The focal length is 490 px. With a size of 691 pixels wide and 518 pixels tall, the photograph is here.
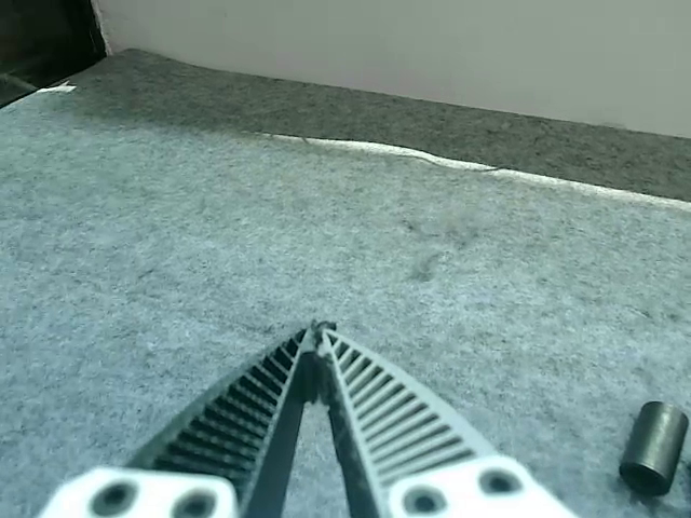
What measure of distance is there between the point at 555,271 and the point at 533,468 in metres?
0.124

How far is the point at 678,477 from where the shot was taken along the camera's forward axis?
0.649 feet

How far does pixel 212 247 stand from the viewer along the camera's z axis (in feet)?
1.008

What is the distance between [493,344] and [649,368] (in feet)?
0.240

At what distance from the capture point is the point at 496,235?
310 mm

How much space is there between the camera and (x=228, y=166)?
37.6 centimetres

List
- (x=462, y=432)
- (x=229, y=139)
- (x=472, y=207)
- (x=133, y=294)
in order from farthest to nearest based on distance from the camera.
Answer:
(x=229, y=139)
(x=472, y=207)
(x=133, y=294)
(x=462, y=432)

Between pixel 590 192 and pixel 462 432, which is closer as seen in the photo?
pixel 462 432

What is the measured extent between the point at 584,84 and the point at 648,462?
12.57 inches

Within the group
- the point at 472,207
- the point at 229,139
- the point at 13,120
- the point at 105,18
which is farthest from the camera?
the point at 105,18

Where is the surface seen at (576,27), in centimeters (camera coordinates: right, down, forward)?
(17.9, -17.9, 37.9)

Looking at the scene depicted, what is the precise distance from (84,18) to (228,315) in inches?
17.17

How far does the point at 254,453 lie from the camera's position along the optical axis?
8.6cm

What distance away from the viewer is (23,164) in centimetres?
38.3

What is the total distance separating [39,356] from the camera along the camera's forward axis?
0.816ft

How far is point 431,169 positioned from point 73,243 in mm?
251

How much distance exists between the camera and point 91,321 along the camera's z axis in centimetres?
26.5

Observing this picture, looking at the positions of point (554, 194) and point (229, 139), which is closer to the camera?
point (554, 194)

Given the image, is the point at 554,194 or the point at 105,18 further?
the point at 105,18

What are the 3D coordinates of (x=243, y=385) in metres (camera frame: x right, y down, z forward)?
(-0.022, 0.027, 0.104)

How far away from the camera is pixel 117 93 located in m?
0.472

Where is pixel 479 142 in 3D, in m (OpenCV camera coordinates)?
(0.109, -0.093, 0.395)

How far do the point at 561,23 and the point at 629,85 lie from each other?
2.95 inches
